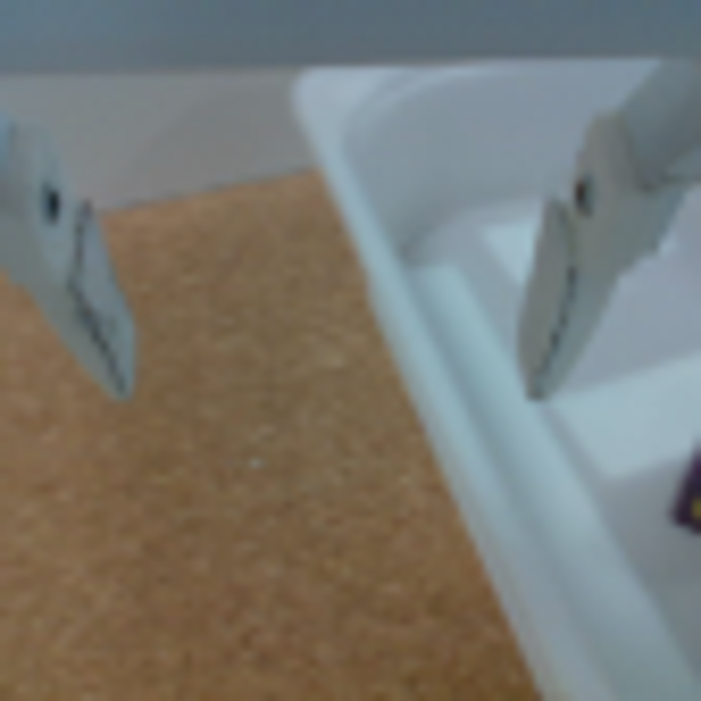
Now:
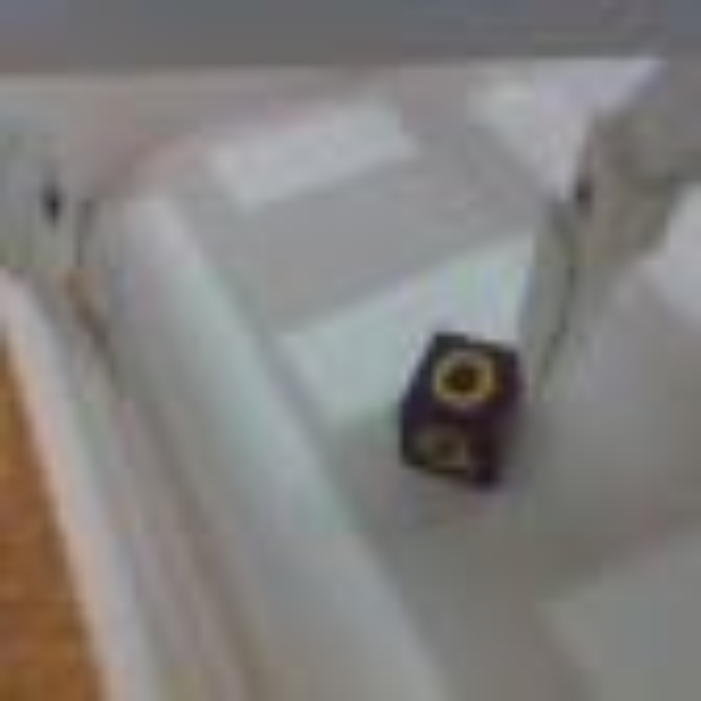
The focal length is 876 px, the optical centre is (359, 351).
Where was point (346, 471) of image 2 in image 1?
[621, 525]
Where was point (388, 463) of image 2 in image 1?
[658, 524]
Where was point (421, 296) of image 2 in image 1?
[683, 382]
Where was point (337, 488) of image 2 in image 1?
[615, 539]
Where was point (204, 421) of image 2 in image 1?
[498, 464]
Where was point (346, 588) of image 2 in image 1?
[626, 624]
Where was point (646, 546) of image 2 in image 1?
out of view
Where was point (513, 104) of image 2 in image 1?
out of view
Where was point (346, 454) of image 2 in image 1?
[621, 511]
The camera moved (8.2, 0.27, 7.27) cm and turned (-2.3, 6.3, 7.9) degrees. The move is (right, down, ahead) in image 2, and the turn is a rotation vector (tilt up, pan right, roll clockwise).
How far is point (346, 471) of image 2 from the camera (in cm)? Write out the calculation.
Match in image 1: (621, 525)
Lens distortion: small
Corrected for the turn = (621, 525) rotated by (2.3, -6.3, -7.9) degrees = (536, 455)
Parallax in x = 536 - 346 = 190 px
Pixels from centre = 536 - 359 = 177 px
Depth = (focal length · move right - pixels from centre · move ahead) / parallax = (876 · 8.2 - 177 · 7.27) / 190 = (7183.2 - 1286.79) / 190 = 5896.41 / 190 = 31.0 cm
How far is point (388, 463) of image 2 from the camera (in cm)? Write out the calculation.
Match in image 1: (658, 524)
Lens distortion: small
Corrected for the turn = (658, 524) rotated by (2.3, -6.3, -7.9) degrees = (570, 448)
Parallax in x = 570 - 388 = 182 px
Pixels from centre = 570 - 359 = 211 px
Depth = (focal length · move right - pixels from centre · move ahead) / parallax = (876 · 8.2 - 211 · 7.27) / 182 = (7183.2 - 1533.97) / 182 = 5649.23 / 182 = 31.0 cm
